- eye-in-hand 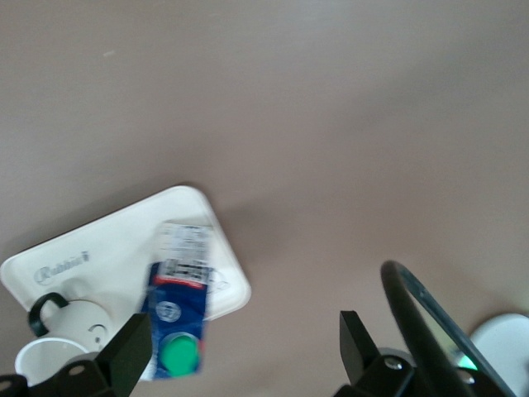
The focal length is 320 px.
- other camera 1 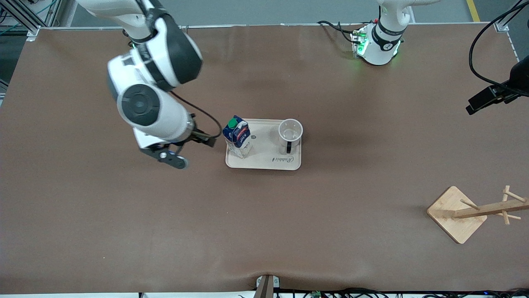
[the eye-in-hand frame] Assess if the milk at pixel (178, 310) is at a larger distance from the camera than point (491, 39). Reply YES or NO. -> NO.
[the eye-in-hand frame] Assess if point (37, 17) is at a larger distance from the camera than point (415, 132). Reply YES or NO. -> NO.
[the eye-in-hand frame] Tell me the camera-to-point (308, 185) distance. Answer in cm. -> 46.8 centimeters.
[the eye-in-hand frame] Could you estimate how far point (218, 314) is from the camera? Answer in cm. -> 52.0 centimeters.
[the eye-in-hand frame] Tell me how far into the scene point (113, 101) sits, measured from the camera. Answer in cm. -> 39.6 centimeters.
